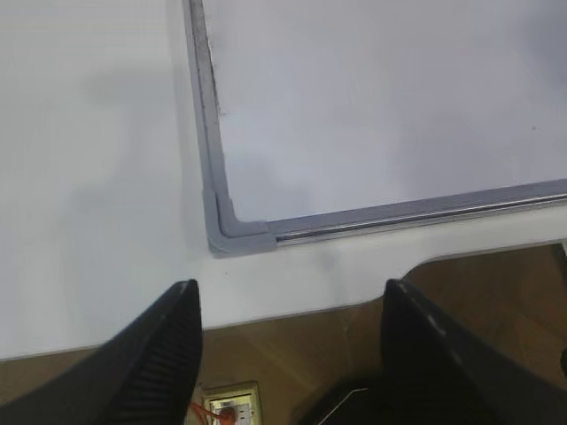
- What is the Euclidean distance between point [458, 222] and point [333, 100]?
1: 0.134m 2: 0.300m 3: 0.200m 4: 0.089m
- 1: 0.134m
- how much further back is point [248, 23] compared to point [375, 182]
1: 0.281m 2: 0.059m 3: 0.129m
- 2: 0.059m
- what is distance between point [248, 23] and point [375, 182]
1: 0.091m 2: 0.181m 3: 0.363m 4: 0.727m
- 2: 0.181m
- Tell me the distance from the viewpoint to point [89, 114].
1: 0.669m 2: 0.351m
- 2: 0.351m
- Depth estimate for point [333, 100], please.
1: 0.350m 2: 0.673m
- 1: 0.350m
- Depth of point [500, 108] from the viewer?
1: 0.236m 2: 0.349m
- 2: 0.349m
